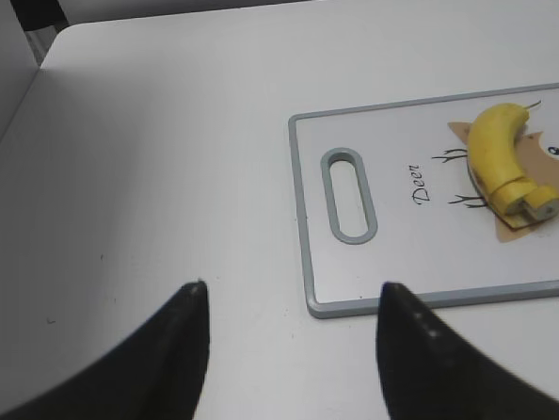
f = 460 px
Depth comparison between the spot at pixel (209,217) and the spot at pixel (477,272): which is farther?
The spot at pixel (209,217)
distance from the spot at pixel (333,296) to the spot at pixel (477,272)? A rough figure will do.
11 cm
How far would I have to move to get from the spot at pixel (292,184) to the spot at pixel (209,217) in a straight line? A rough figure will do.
8 cm
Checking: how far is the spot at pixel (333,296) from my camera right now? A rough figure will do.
36 cm
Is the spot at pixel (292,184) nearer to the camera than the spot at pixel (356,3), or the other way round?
The spot at pixel (292,184)
